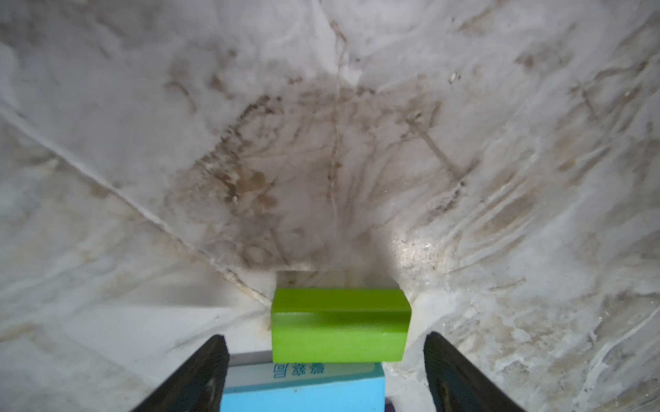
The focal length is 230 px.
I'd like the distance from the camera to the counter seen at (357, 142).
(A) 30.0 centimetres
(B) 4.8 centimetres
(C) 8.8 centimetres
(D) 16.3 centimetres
(C)
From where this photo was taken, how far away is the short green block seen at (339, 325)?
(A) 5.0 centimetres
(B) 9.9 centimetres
(B)
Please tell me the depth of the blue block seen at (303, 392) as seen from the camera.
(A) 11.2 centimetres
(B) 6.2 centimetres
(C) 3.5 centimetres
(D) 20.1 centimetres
(A)
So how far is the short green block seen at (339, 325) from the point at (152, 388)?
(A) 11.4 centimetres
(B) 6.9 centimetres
(A)
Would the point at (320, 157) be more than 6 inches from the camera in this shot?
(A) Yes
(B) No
(B)
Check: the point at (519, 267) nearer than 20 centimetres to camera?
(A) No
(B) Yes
(B)
